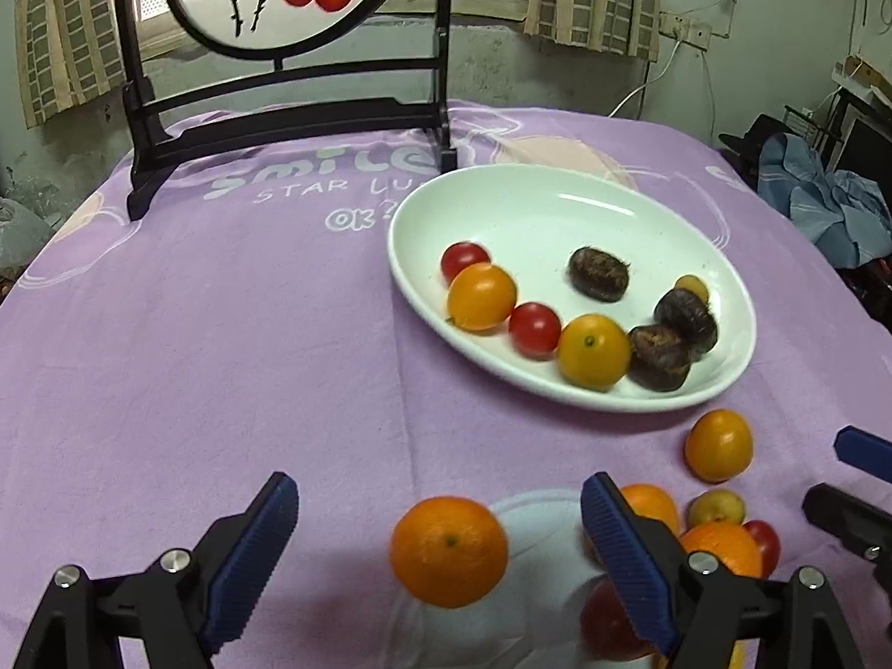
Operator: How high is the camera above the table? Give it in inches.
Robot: around 7 in
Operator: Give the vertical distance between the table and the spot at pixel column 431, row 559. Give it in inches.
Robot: around 1 in
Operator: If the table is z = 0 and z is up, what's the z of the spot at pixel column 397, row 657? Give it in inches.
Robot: around 0 in
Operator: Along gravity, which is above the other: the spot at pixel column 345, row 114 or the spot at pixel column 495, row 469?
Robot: the spot at pixel column 345, row 114
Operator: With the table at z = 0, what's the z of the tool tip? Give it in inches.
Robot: around 2 in
